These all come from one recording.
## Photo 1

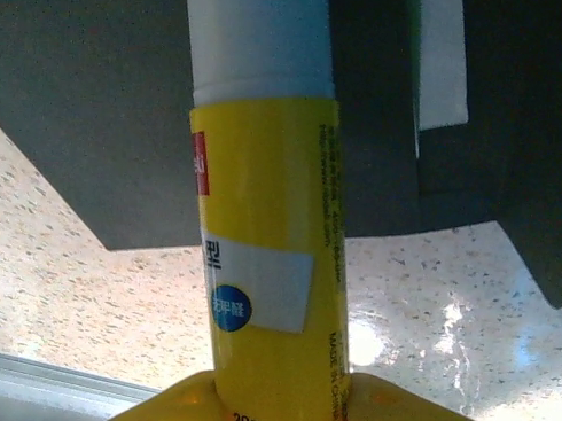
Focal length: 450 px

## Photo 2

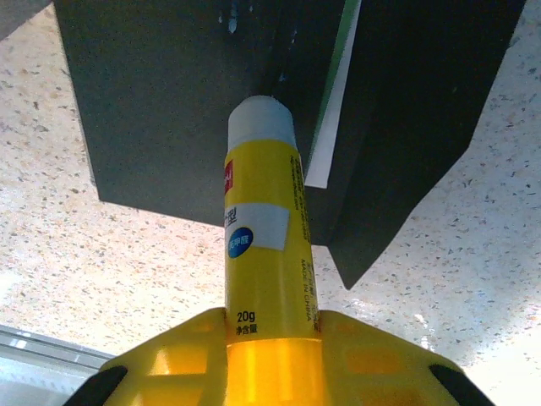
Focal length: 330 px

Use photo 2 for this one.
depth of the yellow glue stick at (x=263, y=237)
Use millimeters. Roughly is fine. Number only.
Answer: 86
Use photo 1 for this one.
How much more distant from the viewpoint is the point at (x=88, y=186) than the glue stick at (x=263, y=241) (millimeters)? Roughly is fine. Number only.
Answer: 66
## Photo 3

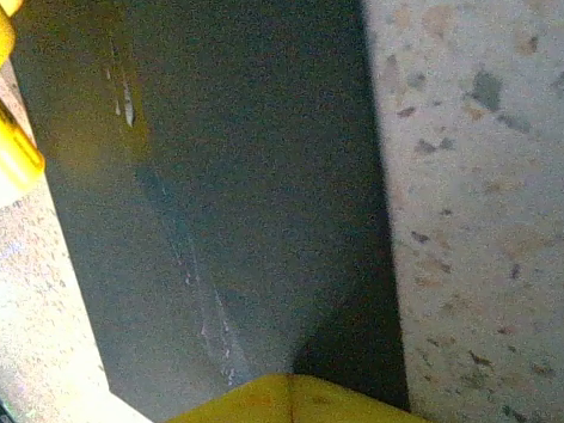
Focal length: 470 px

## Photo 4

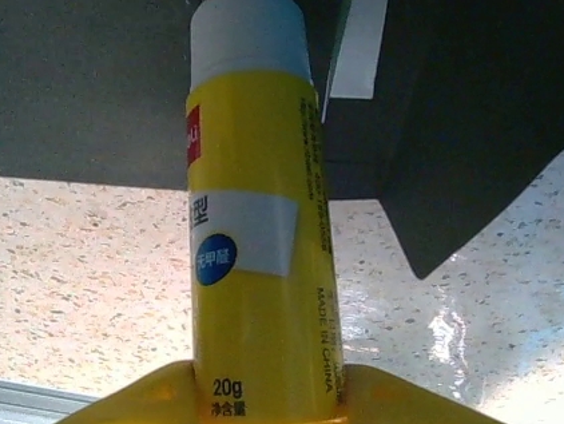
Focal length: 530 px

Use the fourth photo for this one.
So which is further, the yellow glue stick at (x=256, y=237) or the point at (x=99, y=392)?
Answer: point at (x=99, y=392)
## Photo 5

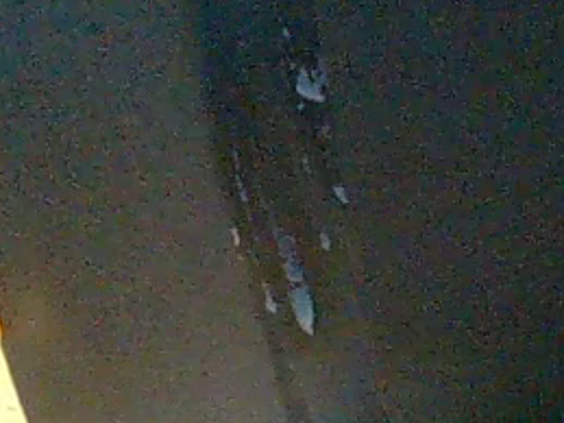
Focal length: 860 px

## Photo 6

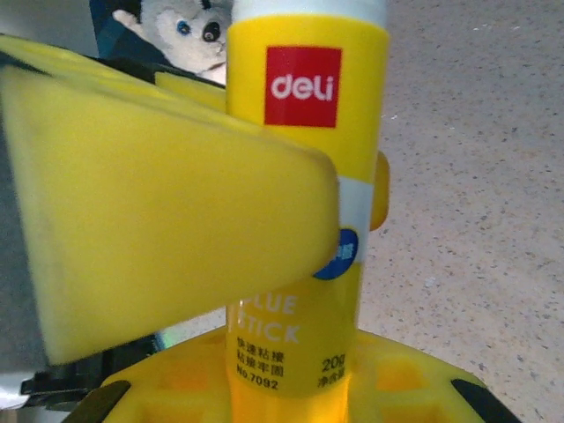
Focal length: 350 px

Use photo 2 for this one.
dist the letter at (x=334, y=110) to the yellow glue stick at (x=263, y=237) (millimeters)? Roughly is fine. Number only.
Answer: 70
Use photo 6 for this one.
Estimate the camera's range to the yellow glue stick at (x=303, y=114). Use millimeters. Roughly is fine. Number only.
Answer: 45
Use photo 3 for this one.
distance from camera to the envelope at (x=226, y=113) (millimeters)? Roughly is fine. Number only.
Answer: 81
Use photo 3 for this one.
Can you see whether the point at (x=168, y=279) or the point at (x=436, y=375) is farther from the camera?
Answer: point at (x=168, y=279)
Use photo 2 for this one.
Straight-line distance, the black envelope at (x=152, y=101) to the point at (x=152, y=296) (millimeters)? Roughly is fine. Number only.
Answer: 146
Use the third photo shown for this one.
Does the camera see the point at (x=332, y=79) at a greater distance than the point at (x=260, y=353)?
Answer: No.
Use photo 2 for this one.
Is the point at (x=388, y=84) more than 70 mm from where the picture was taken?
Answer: Yes.
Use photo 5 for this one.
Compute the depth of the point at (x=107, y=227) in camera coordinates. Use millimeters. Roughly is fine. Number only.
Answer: 106
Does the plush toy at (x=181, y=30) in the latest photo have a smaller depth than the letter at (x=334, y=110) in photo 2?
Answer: No.
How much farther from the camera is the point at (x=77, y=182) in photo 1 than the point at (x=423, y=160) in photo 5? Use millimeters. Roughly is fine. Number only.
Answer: 63
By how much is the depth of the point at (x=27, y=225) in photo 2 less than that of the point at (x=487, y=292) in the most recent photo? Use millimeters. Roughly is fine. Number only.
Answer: 66
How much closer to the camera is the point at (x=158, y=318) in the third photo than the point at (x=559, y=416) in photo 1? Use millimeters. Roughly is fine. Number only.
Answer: 112
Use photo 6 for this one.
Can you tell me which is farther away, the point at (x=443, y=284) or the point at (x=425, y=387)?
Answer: point at (x=443, y=284)
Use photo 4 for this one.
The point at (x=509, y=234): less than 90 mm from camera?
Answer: No.
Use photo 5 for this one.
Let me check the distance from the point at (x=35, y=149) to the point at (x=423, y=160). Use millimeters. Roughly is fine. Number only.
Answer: 59
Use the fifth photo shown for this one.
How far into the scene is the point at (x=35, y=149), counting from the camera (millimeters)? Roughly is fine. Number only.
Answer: 112
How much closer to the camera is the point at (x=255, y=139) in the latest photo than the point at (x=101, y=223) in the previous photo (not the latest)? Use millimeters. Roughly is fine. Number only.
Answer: 67
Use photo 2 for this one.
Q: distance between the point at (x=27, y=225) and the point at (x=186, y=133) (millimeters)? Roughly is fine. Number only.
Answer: 134
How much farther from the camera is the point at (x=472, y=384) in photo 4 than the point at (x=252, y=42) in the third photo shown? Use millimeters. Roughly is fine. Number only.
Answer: 192
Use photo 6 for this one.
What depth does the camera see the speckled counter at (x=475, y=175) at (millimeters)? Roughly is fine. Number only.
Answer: 305
